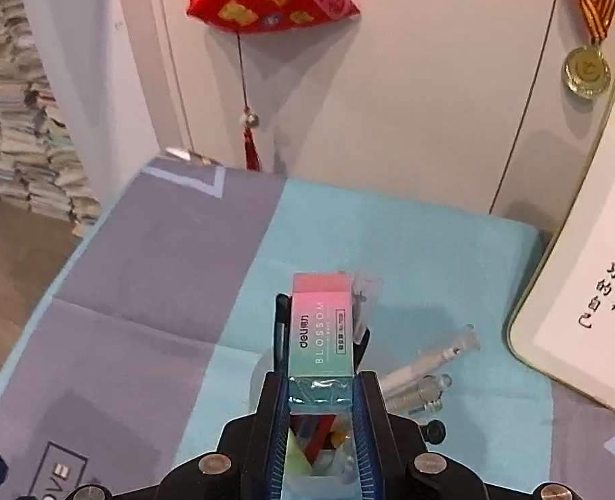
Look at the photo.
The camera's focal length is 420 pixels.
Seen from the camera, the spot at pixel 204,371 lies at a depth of 28.3 centimeters.
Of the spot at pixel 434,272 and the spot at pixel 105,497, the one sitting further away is the spot at pixel 434,272.
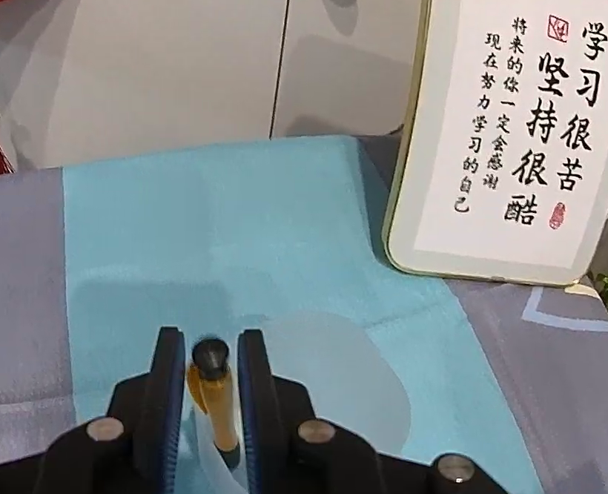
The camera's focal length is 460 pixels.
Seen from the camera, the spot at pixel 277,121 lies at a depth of 61.7 centimeters.
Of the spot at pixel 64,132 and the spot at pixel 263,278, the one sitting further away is the spot at pixel 64,132.
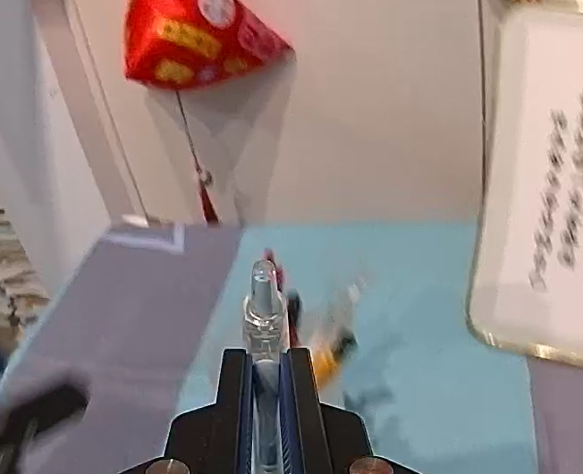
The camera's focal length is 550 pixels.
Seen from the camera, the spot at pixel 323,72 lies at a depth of 65.7 centimeters.
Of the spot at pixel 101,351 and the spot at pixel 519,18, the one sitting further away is the spot at pixel 101,351.
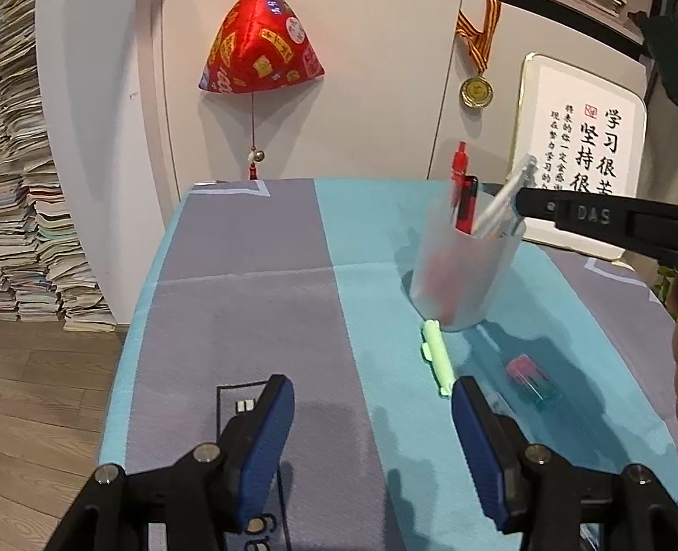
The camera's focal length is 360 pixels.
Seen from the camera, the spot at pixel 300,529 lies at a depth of 16.3 centimeters.
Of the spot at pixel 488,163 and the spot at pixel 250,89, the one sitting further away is the spot at pixel 488,163.
